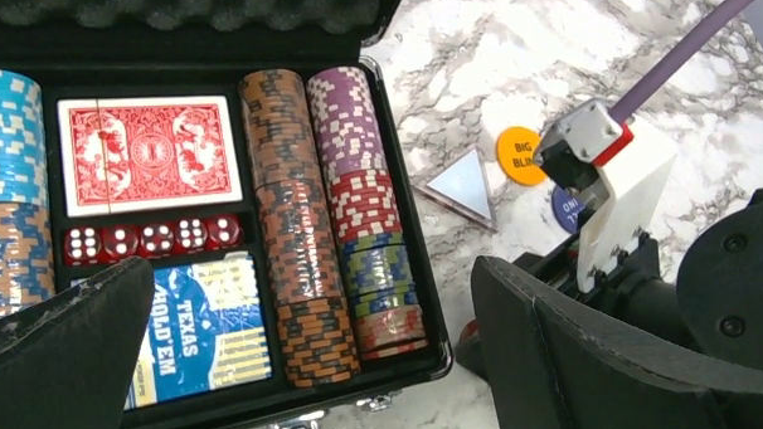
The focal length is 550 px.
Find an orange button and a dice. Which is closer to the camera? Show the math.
Orange button: at (515, 144), depth ≈ 42.4 cm
Dice: at (223, 225), depth ≈ 29.8 cm
Compare the depths: 29.8 < 42.4
Closer: dice
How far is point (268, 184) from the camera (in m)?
0.301
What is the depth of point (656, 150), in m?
0.234
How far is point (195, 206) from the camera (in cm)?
30.0
